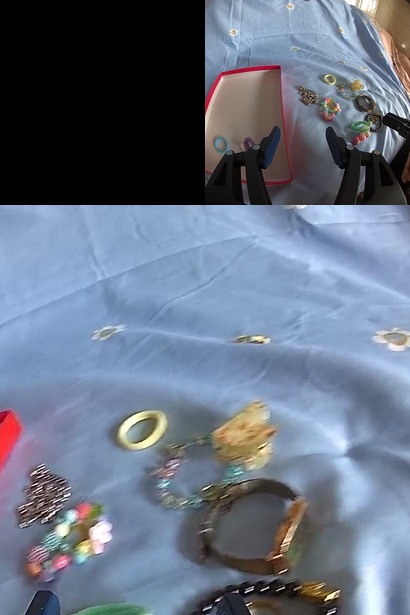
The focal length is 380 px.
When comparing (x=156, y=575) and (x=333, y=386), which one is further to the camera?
(x=333, y=386)

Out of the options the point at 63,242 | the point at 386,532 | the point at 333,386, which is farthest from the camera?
the point at 63,242

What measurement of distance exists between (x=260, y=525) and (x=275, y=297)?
0.31 meters

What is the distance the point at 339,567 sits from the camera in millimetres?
160

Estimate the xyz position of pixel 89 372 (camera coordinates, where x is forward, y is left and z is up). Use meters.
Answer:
(0.391, 0.121, 0.043)

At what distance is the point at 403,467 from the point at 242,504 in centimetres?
10.1

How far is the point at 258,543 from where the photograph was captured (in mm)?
189

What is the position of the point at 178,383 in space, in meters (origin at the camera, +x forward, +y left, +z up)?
(0.323, 0.022, 0.023)

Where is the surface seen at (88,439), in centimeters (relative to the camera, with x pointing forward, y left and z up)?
(30.4, 9.6, -2.4)

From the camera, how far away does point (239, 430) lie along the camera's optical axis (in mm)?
230

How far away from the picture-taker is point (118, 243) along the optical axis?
1.712 ft

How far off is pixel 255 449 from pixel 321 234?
0.38 m

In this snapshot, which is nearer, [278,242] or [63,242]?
[278,242]

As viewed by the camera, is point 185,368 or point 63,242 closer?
point 185,368

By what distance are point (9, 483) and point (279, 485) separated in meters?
0.23

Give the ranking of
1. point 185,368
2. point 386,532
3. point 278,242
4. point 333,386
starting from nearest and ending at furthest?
1. point 386,532
2. point 333,386
3. point 185,368
4. point 278,242

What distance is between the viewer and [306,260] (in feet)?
1.51

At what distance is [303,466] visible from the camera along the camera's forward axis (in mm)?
225

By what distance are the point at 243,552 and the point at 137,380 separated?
0.20 m

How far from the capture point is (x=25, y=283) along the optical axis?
53.6 centimetres

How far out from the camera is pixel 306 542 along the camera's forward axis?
0.590ft

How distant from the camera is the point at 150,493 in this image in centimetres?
24.1

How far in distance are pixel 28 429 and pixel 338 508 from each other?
30.4 centimetres
